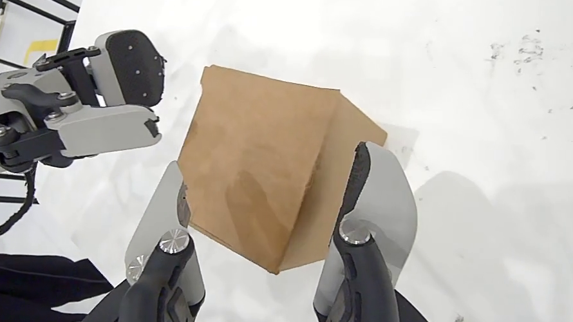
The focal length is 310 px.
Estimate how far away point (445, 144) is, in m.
0.165
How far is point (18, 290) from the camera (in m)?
0.659
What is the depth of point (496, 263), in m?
0.145
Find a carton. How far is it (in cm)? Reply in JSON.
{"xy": [262, 119], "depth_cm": 13.3}
